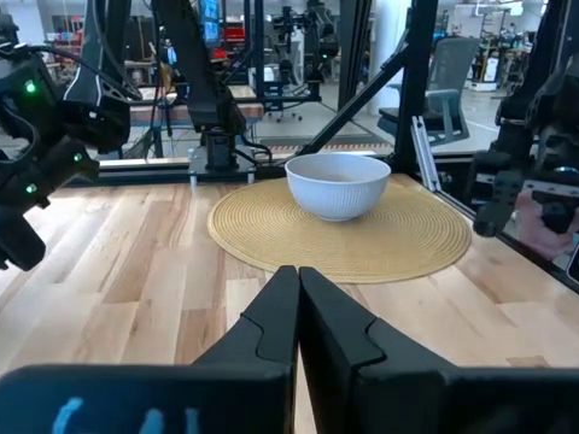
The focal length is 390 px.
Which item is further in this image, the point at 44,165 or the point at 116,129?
the point at 116,129

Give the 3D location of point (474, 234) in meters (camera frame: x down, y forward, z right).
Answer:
(0.024, 0.551, 0.254)

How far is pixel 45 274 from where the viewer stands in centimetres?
44.1

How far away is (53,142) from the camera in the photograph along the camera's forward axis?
1.271 ft

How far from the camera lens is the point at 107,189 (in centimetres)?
70.8

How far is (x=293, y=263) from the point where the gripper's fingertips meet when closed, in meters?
0.365

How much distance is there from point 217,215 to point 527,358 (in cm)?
42.8

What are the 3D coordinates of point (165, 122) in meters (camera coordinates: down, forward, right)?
(-0.412, 1.672, -0.540)

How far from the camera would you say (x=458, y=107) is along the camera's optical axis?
7.924 feet

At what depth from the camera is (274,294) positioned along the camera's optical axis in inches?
3.33

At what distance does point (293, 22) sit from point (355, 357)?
2.197 metres

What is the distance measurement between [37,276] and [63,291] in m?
0.056

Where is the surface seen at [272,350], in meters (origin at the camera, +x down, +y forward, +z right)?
(0.021, 0.061, -0.003)

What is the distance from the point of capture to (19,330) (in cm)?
35.3

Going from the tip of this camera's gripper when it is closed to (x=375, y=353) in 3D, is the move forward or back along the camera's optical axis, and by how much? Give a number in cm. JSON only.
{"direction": "back", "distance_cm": 4.8}

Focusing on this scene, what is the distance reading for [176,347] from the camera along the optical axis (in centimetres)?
33.8

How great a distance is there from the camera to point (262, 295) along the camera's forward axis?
84 millimetres

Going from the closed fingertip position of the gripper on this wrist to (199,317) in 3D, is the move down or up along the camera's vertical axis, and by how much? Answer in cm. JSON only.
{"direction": "down", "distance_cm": 7.9}

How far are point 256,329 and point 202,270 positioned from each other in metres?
0.402

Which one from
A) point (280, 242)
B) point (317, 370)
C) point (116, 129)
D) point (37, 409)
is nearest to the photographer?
point (37, 409)

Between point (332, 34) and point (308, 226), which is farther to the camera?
point (332, 34)

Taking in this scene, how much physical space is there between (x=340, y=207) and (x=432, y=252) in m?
0.131

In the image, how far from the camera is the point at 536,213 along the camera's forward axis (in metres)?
0.489

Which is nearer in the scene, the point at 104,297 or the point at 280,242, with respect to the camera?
the point at 104,297

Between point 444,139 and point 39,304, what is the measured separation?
2495mm

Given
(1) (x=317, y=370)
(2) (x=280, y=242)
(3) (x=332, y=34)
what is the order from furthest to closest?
(3) (x=332, y=34)
(2) (x=280, y=242)
(1) (x=317, y=370)

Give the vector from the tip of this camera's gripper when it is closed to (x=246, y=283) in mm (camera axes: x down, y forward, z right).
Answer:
(54, 322, -52)
